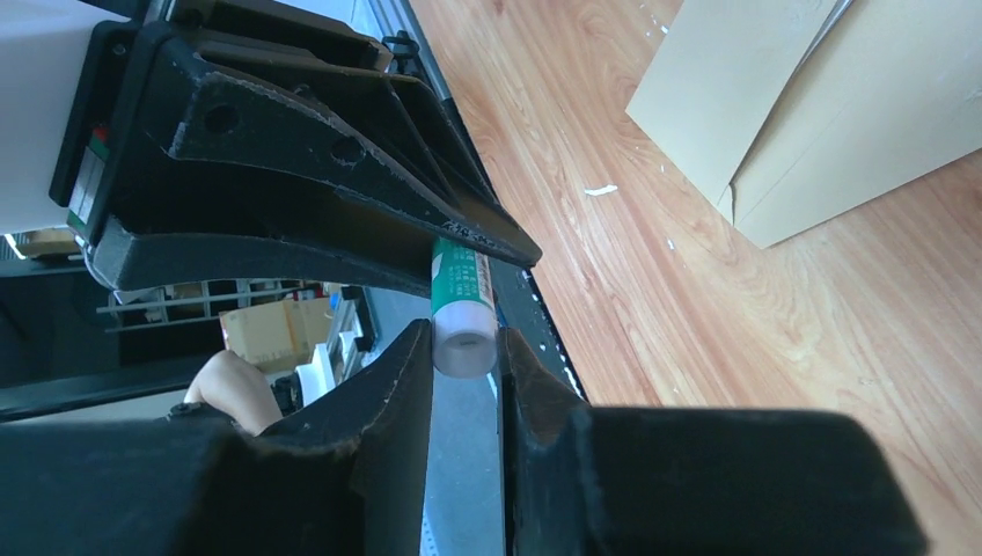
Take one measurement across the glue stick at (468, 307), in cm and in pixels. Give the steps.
True span ~ 1.8 cm
Opposite edges: (432, 309), (494, 306)
Apparent span = sqrt((494 - 432)**2 + (309 - 306)**2) = 62 px
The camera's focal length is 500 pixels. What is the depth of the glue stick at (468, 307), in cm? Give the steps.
Distance from the camera = focal length * true span / apparent span = 500 * 1.8 / 62 = 14.5 cm
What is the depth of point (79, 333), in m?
3.89
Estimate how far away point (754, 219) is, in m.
0.25
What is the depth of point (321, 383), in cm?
110.4
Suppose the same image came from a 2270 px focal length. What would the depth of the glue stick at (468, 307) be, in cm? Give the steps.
Distance from the camera = focal length * true span / apparent span = 2270 * 1.8 / 62 = 65.9 cm
